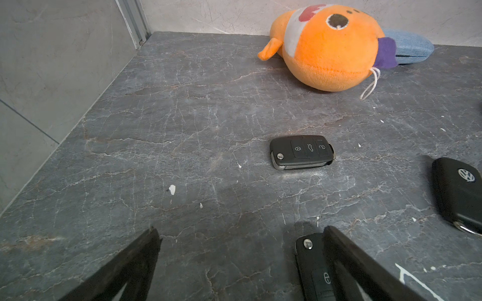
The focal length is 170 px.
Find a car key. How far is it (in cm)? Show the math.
Position in the image: (297, 152)
Opposite edges: (270, 154), (333, 148)
Size in pixels = √((333 − 270)² + (154 − 148)²) = 63 px
Physical size ≈ 6.8 cm
Depth = focal length × physical size / size in pixels = 170 × 6.8 / 63 = 18.3 cm
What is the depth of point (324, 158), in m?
0.172
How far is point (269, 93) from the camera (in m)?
0.251
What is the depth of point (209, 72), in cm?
28.4
